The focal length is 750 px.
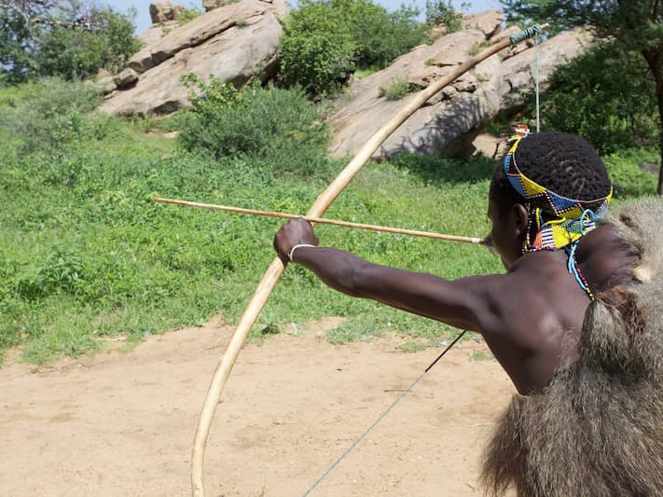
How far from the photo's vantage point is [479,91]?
49.8 feet

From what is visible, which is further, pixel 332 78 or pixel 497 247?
pixel 332 78

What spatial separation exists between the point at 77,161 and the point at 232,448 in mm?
7066

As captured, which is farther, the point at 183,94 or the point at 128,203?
the point at 183,94

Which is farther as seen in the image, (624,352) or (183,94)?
(183,94)

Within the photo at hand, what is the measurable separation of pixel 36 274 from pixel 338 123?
1041 centimetres

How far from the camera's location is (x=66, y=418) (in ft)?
15.7

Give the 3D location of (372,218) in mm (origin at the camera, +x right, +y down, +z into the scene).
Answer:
(515, -374, 9362)

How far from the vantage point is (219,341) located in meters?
6.11

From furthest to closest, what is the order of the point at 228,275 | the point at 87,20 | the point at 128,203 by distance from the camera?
the point at 87,20 > the point at 128,203 > the point at 228,275

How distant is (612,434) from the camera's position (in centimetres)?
172

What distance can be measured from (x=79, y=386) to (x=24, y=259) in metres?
2.29

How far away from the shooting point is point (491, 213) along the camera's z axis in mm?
2135

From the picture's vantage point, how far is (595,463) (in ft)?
5.74

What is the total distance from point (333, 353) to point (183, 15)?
79.2 feet

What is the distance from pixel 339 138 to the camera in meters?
15.2

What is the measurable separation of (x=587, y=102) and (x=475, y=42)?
3.05 m

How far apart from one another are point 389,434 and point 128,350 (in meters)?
2.50

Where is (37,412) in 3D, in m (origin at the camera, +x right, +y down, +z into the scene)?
(-1.92, 1.07, 4.87)

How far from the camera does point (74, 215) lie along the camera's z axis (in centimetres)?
858

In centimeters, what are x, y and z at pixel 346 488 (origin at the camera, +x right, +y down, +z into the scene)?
(8, 126, 394)

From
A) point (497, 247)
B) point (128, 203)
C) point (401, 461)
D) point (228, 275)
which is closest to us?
point (497, 247)

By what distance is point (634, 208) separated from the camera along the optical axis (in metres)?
1.99
